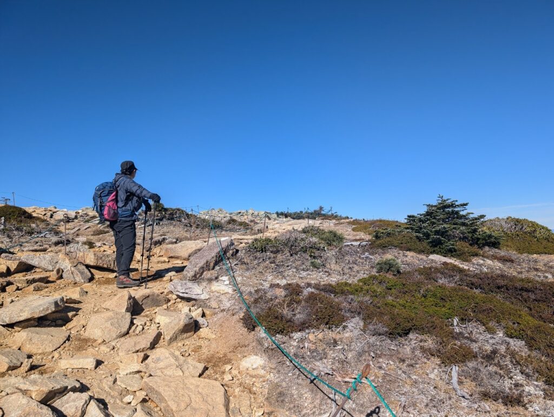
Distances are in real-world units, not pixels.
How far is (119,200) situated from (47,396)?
4818 millimetres

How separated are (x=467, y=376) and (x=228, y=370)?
3209 millimetres

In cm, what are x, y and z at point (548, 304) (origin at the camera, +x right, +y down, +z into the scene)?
(567, 201, 666)

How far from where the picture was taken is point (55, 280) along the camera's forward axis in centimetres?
744

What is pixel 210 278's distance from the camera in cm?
777

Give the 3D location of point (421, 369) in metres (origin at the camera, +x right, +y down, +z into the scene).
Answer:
(2.01, 2.24, 4.43)

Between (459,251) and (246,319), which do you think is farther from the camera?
(459,251)

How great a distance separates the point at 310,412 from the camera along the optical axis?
372 cm

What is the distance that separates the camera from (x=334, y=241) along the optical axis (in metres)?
12.4

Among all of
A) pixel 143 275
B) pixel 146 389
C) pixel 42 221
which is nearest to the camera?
pixel 146 389

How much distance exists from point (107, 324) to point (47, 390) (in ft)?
6.84

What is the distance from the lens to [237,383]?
4.23m

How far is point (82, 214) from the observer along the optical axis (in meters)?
24.6

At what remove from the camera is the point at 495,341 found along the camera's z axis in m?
5.03

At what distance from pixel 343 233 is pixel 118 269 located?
45.7 feet

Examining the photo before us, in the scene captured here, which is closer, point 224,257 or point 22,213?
point 224,257

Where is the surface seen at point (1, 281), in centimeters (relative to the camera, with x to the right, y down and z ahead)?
(-574, 152, 664)

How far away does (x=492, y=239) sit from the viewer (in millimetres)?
13930

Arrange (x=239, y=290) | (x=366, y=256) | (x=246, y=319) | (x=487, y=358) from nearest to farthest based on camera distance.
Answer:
1. (x=487, y=358)
2. (x=246, y=319)
3. (x=239, y=290)
4. (x=366, y=256)

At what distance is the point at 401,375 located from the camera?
14.0 feet

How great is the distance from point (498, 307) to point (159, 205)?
18.2 m

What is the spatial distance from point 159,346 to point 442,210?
15.1 meters

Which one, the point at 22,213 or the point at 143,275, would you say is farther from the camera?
the point at 22,213
